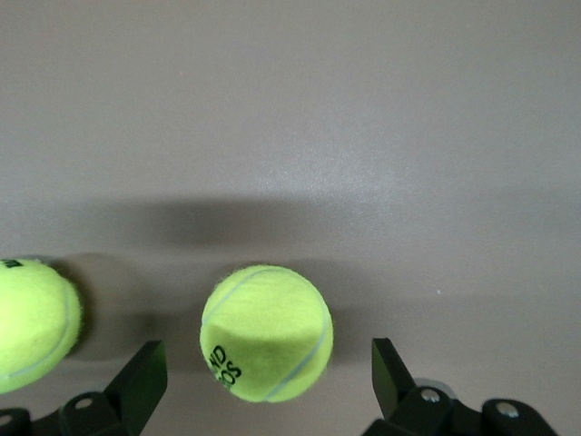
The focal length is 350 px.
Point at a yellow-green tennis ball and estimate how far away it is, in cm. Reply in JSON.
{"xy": [267, 326], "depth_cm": 16.1}
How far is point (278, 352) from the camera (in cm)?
16.0
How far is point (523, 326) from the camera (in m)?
0.220
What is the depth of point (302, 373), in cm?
16.4
